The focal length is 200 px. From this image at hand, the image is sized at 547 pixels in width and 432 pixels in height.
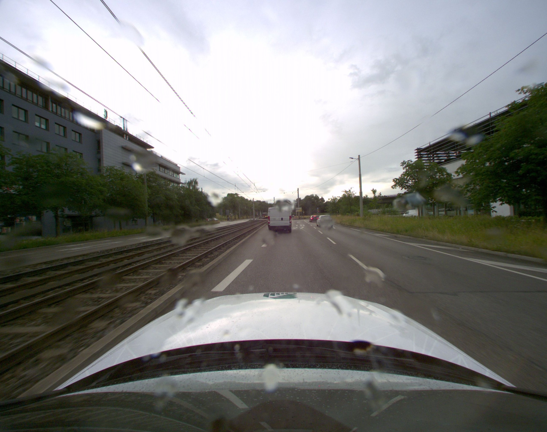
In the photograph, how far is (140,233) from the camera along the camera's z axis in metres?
27.5

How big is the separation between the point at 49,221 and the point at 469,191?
4924 centimetres

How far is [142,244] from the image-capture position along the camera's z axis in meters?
12.5

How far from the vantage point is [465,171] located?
37.4 ft

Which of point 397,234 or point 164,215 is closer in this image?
point 397,234

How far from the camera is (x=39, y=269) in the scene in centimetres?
660

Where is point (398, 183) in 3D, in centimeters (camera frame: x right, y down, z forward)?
(1261, -322, 2129)

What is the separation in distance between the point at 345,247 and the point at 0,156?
84.0 feet

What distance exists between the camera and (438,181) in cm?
1841

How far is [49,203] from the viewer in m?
19.2

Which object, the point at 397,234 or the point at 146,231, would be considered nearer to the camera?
the point at 397,234

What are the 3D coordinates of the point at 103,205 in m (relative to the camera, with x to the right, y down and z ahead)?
(-22.17, -1.19, 26.15)

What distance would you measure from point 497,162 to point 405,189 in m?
11.5

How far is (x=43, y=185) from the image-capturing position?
62.9ft

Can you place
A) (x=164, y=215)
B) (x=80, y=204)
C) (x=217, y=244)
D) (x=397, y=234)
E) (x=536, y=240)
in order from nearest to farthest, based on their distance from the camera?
1. (x=536, y=240)
2. (x=217, y=244)
3. (x=397, y=234)
4. (x=80, y=204)
5. (x=164, y=215)

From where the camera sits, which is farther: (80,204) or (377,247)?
(80,204)

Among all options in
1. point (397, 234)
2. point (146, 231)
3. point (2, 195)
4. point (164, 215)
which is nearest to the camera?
point (397, 234)

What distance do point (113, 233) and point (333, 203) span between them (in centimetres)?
4231

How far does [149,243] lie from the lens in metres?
12.3

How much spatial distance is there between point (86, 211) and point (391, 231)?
119ft

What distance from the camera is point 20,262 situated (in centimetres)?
843

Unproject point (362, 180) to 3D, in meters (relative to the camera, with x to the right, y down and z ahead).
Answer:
(14.77, -5.80, 35.55)

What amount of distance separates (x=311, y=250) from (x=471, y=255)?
17.4 ft
